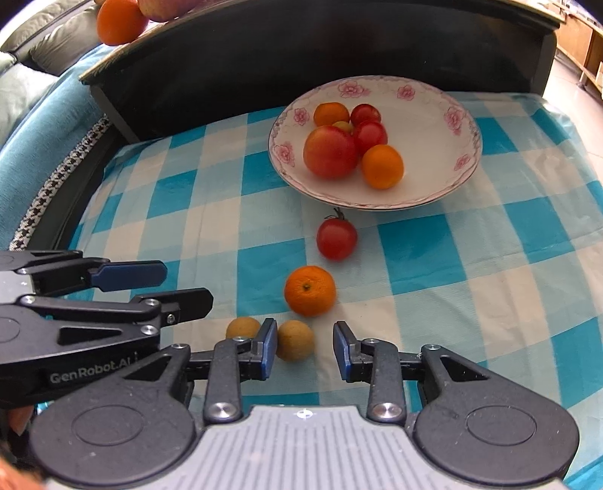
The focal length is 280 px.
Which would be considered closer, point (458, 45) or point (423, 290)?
point (423, 290)

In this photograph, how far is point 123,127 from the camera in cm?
35.7

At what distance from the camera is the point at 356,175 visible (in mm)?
208

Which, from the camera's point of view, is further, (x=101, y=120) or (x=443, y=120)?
(x=101, y=120)

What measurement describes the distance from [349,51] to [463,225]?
0.209 m

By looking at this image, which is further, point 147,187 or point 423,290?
point 147,187

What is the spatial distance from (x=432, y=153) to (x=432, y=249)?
0.290 feet

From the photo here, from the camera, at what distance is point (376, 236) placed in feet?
0.649

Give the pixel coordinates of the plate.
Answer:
(465, 156)

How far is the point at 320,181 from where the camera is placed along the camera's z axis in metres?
0.211

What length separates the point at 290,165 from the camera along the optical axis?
0.216m

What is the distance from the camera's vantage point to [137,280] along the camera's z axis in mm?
160

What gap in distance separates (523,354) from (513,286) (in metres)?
0.048

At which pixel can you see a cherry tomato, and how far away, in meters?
(336, 238), 0.181 meters

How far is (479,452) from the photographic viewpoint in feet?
0.124

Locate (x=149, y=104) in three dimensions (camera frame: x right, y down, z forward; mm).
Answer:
(-222, -225, 311)

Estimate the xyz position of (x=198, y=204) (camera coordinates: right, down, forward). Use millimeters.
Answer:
(-100, -55, 250)

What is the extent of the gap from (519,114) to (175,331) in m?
0.404

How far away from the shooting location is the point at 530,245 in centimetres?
16.0

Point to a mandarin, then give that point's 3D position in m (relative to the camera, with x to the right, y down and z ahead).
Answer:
(310, 290), at (0.004, 0.017, 0.166)
